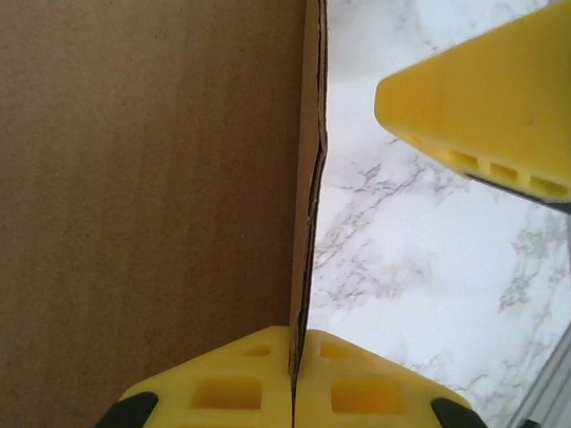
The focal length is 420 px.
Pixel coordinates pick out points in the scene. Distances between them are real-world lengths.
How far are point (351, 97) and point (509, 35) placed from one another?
91 mm

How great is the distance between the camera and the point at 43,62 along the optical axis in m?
0.113

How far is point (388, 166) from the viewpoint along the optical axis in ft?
0.715

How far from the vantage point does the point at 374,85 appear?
0.690ft

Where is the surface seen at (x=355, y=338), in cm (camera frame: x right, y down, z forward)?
(3.4, 6.1, 20.0)

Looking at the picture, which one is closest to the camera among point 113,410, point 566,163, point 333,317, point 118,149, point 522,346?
point 113,410

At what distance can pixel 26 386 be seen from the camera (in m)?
0.109

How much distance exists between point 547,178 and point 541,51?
0.112 ft

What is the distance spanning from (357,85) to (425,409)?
0.169 meters

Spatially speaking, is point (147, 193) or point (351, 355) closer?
point (351, 355)

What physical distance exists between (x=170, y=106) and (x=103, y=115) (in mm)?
22

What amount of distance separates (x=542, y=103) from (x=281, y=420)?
0.100 m

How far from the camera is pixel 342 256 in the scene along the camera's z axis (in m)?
0.194

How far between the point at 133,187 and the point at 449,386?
236 mm

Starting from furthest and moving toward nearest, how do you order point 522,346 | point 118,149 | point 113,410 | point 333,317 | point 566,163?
point 522,346 → point 333,317 → point 118,149 → point 566,163 → point 113,410

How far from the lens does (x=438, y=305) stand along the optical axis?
0.252 meters

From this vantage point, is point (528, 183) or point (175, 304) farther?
point (175, 304)

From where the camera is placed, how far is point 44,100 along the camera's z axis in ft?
0.372

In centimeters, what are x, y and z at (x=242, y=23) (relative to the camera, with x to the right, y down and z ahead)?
(-1.6, -7.0, 15.4)

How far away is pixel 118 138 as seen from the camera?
12.7 centimetres

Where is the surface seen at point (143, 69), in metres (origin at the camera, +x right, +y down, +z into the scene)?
(-0.045, -0.046, 0.132)

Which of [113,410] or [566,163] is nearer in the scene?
[113,410]

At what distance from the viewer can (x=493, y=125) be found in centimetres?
11.1
